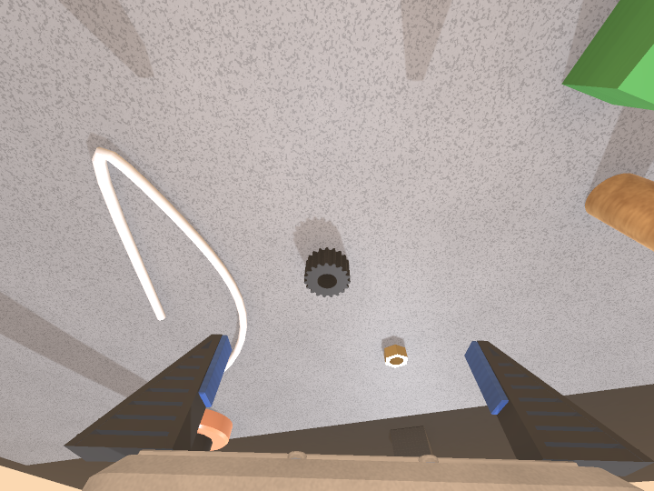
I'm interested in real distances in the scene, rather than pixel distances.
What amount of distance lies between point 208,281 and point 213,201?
0.070 metres

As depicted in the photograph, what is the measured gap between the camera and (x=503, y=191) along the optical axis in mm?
149

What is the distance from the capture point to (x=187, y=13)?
10.6cm

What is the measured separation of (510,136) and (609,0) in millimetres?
55

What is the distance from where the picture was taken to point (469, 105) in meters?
0.124

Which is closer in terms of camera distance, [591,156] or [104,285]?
[591,156]

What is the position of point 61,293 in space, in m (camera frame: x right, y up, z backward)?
(-0.212, -0.038, -0.204)

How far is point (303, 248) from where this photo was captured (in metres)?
0.175

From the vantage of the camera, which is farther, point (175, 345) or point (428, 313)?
point (175, 345)

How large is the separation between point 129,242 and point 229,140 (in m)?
0.100

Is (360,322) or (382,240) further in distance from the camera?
(360,322)

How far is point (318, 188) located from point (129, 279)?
16.3cm

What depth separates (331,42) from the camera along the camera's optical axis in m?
0.111

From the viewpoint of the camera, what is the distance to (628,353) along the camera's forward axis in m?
0.239

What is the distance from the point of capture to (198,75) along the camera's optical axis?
0.389 feet

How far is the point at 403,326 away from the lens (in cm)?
22.2

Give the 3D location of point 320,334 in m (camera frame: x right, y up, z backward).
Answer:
(-0.006, -0.080, -0.230)
